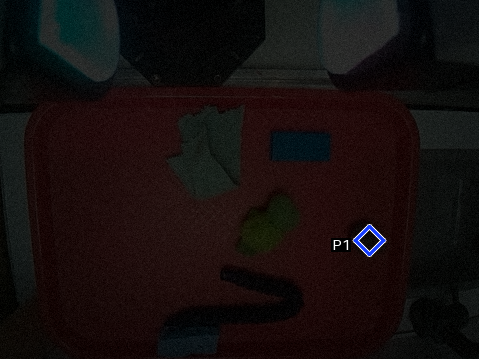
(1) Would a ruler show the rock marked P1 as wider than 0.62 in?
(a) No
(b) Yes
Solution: b
